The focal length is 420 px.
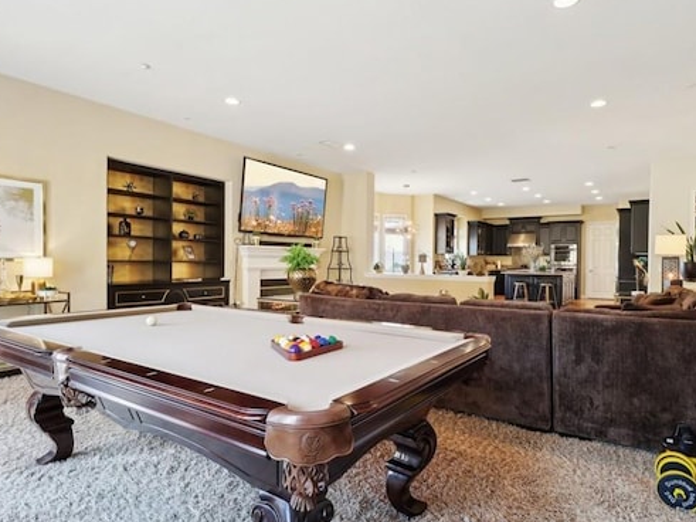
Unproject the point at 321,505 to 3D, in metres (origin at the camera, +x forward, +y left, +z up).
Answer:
(1.12, 0.07, -0.65)

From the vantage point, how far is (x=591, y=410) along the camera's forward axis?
249 centimetres

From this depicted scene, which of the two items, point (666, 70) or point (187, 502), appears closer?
point (187, 502)

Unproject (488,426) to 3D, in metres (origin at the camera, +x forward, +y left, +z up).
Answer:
(2.73, -0.92, -1.08)

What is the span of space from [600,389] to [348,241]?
19.6 feet

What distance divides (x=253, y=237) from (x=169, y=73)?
9.74 feet

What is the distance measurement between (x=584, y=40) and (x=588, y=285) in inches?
422

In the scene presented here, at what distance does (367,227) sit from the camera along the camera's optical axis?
26.1ft

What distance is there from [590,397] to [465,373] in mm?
1407

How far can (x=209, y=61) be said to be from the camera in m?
3.64

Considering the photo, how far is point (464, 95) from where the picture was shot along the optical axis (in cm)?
418

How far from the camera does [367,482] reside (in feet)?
6.73

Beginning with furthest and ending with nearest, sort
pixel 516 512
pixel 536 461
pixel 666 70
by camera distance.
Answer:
pixel 666 70 → pixel 536 461 → pixel 516 512

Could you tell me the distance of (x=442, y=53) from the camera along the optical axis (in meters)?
3.34

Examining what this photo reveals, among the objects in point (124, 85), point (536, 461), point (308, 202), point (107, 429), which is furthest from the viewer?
point (308, 202)

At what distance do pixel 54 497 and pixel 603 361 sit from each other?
9.59 feet

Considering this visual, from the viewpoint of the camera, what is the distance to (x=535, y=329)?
2.63 metres

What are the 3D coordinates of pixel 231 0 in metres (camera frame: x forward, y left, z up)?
(2.75, 0.74, 1.67)

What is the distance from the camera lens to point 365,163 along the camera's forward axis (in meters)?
7.31

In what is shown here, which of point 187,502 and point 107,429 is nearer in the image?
point 187,502

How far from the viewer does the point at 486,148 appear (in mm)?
6107

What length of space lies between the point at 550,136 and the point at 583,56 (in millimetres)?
2305
